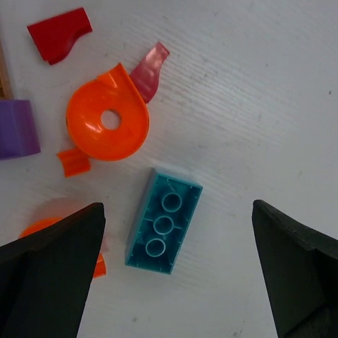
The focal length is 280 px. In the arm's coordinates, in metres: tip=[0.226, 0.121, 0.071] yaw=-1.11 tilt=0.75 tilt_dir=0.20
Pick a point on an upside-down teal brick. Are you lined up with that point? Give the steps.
Upside-down teal brick: pixel (163, 221)
Where the gripper would land if lowered vertically: (168, 194)
Offset right in the image: about -0.003 m
Offset up in the image: about -0.020 m
Image right, in the arm's axes = (cos(yaw), sin(yaw)) = (cos(-1.11), sin(-1.11)) = (0.445, -0.896)
Image up, in the arm's axes = (-sin(yaw), cos(yaw)) = (0.896, 0.445)
Move = offset right * image right + offset up * image up = -0.003 * (0.445, -0.896) + (-0.020) * (0.896, 0.445) = (-0.019, -0.006) m
Goal = tip + move = (0.226, 0.121) + (-0.019, -0.006) = (0.207, 0.115) m
Distance to move = sqrt((-0.019)^2 + (-0.006)^2) = 0.01992 m
Lined up (within 0.02 m)? 0.01992 < 0.02, so yes
